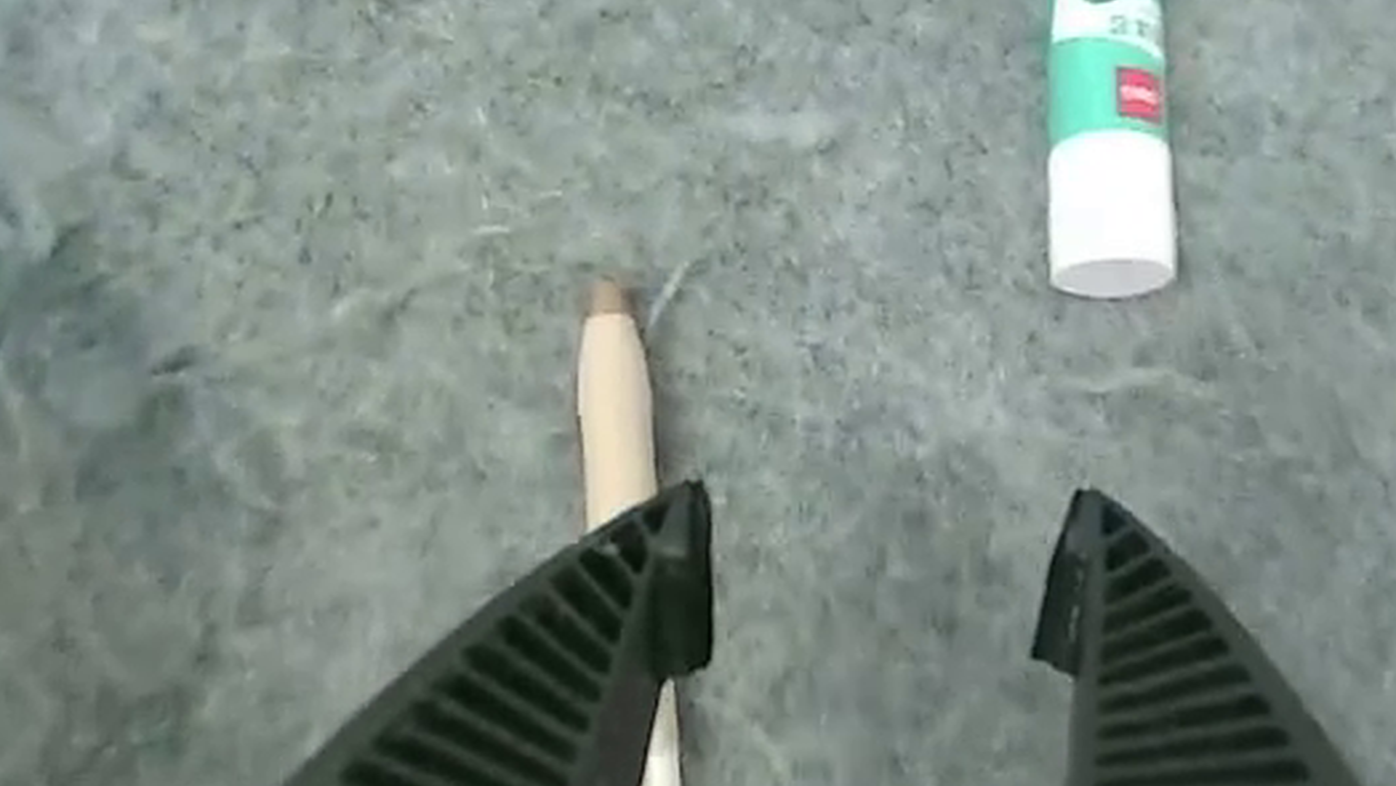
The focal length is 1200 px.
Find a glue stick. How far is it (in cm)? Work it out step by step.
Pixel: (1109, 67)
Opposite edges: (1048, 61), (1165, 59)
Apparent span = sqrt((1165 - 1048)^2 + (61 - 59)^2) = 117 px
Physical span: about 2.0 cm
Depth = focal length * physical span / apparent span = 1200 * 2.0 / 117 = 20.5 cm
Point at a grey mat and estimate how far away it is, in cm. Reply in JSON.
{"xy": [259, 14], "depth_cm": 20.1}
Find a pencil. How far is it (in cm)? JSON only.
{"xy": [622, 398], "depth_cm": 18.2}
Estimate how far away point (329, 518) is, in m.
0.18
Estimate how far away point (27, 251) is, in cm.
18.4
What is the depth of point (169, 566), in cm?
17.4
